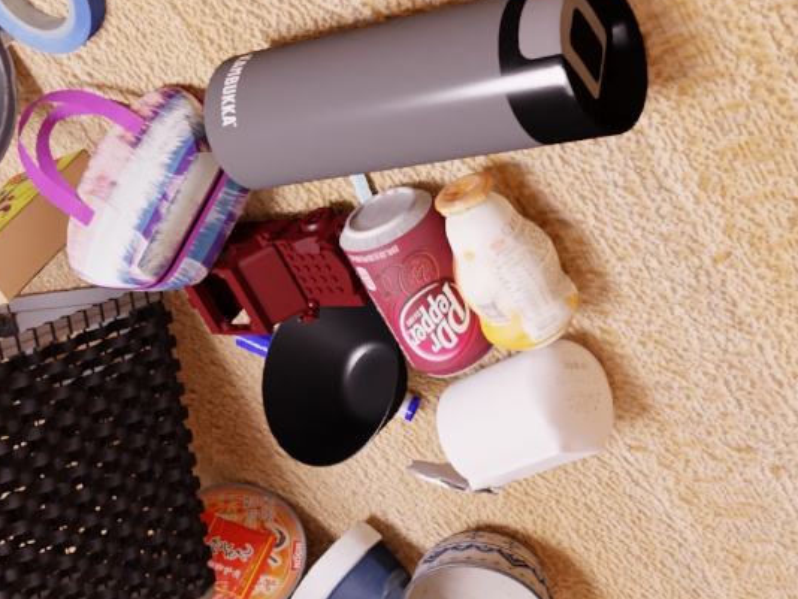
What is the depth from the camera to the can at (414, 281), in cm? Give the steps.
Edges: (371, 197), (469, 368)
Physical span across the view ≈ 12.4 cm
Span in the image = √((469 − 371)² + (368 − 197)²) = 197 px
Focal length ≈ 1370 px
Depth = focal length × physical span / span in the image = 1370 × 12.4 / 197 = 86.2 cm
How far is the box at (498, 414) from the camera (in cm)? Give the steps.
Edges: (408, 468), (612, 393)
Physical span across the view ≈ 14.2 cm
Span in the image = √((612 − 408)² + (468 − 393)²) = 217 px
Depth = focal length × physical span / span in the image = 1370 × 14.2 / 217 = 89.6 cm
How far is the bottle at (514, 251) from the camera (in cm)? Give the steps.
Edges: (459, 178), (547, 344)
Physical span across the view ≈ 11.2 cm
Span in the image = √((547 − 459)² + (344 − 178)²) = 188 px
Depth = focal length × physical span / span in the image = 1370 × 11.2 / 188 = 81.6 cm
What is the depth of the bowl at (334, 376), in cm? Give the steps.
Edges: (332, 307), (332, 465)
Physical span across the view ≈ 10.8 cm
Span in the image = 465 − 307 = 158 px
Depth = focal length × physical span / span in the image = 1370 × 10.8 / 158 = 93.6 cm
